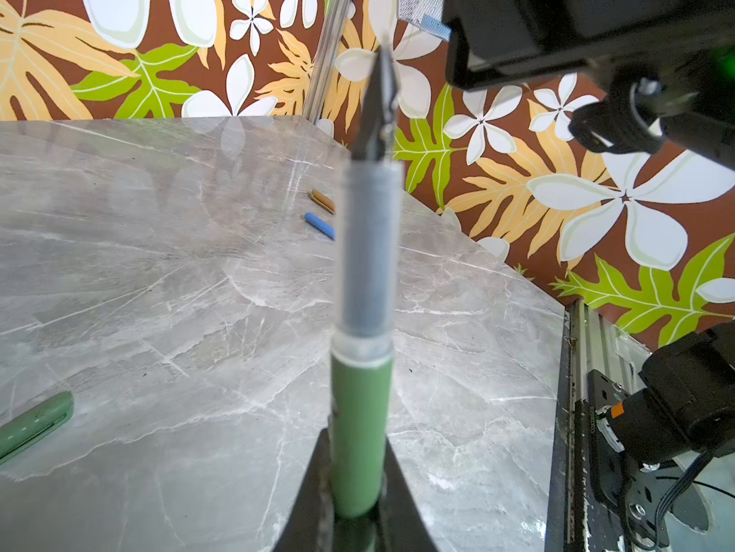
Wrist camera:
- the spot at pixel column 389, row 434 depth (from camera): 28.3 cm.
- the spot at pixel column 272, row 476 depth (from camera): 22.3 cm.
- the spot at pixel column 240, row 312 depth (from camera): 30.4 cm.
- the spot at pixel column 136, row 67 depth (from camera): 43.0 cm.
- the spot at pixel column 238, row 369 depth (from camera): 26.4 cm.
